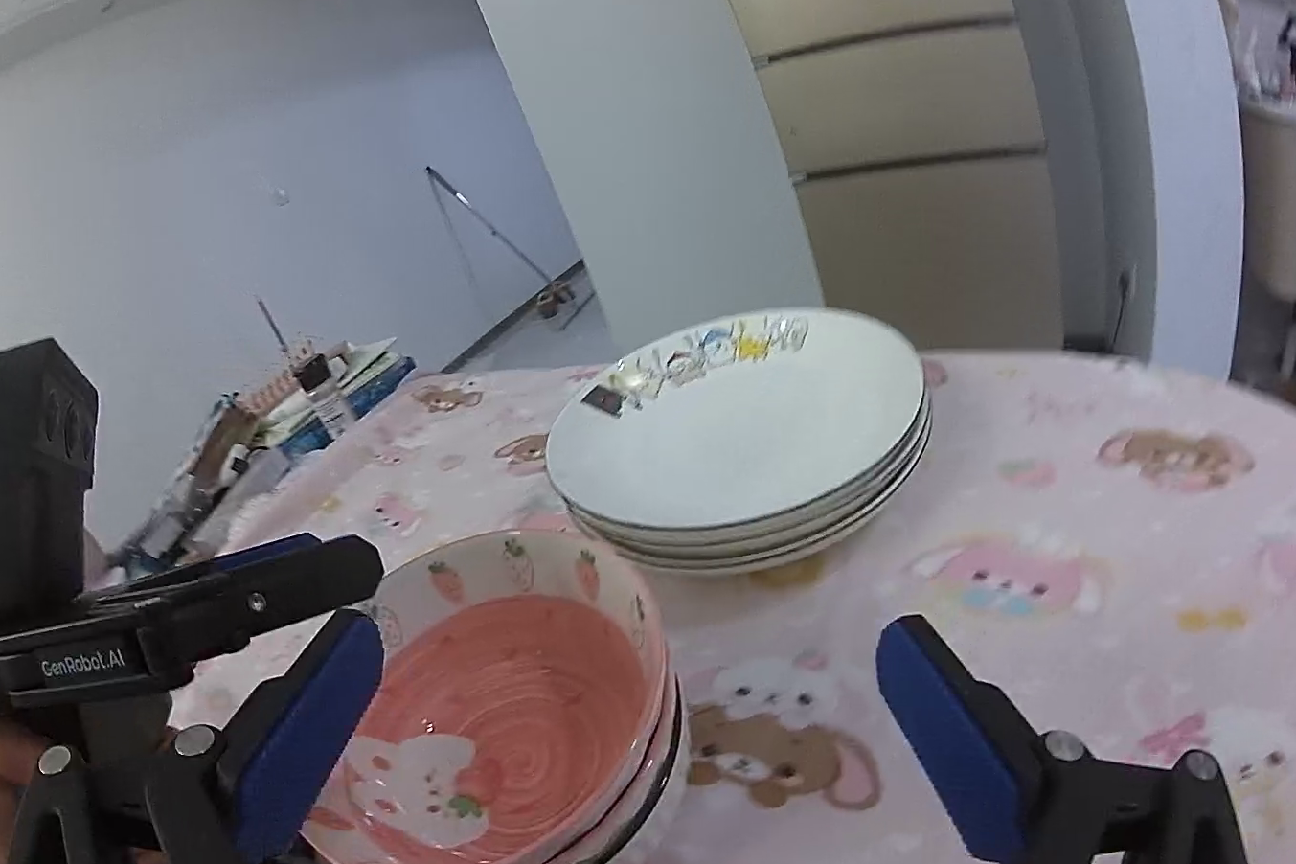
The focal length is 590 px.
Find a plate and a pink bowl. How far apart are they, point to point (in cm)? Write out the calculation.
Plate: at (747, 417), depth ≈ 34.5 cm
Pink bowl: at (512, 716), depth ≈ 18.8 cm
Offset in the image plane ≈ 15.8 cm
Depth offset = 34.5 - 18.8 = 15.7 cm
Total distance = sqrt(offset in the image plane^2 + depth offset^2) = sqrt(15.8^2 + 15.7^2) = 22.3 cm
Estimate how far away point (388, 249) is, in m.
2.643
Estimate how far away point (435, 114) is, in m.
2.756
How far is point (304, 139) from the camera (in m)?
2.186
